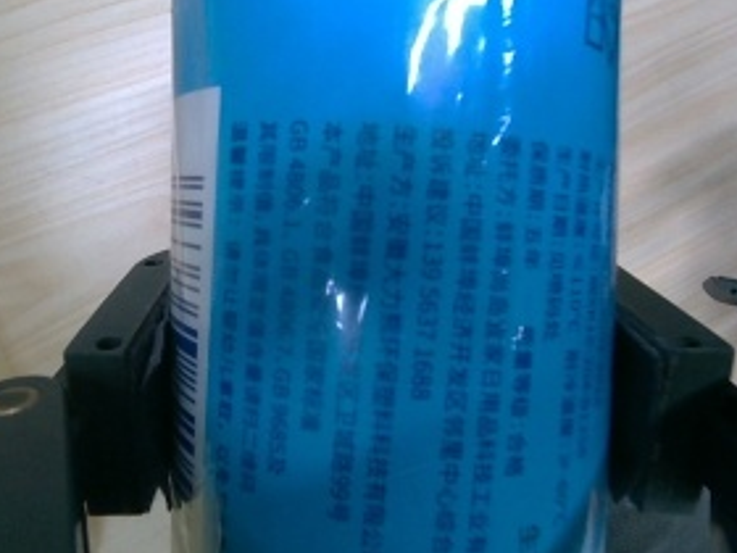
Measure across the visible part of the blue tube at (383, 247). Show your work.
True size ≈ 5.3 cm
Edges: (175, 247), (611, 247)
Size in the image = 611 - 175 = 436 px
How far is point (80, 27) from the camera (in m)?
0.27
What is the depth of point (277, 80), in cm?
6.0
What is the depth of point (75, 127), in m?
0.27
